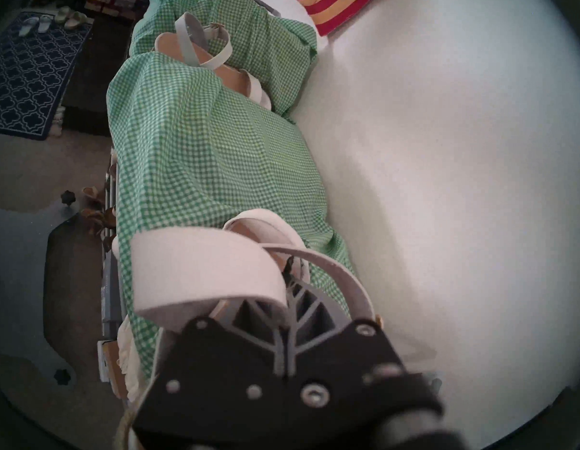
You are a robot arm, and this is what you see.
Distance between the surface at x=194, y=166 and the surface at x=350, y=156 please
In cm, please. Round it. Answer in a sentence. The straight-line distance between the surface at x=194, y=166 and the surface at x=350, y=156 is 32 centimeters.
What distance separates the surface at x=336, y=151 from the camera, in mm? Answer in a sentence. The estimated depth of the surface at x=336, y=151 from the camera is 478 millimeters.
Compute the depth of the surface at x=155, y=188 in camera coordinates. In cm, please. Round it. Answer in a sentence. From the viewpoint of this photo, the surface at x=155, y=188 is 20 centimeters away.
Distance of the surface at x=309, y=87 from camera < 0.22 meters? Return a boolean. False
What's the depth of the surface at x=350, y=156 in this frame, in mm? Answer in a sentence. The surface at x=350, y=156 has a depth from the camera of 455 millimeters.
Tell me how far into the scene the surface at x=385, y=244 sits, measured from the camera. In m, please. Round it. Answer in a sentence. The surface at x=385, y=244 is at a depth of 0.40 meters.
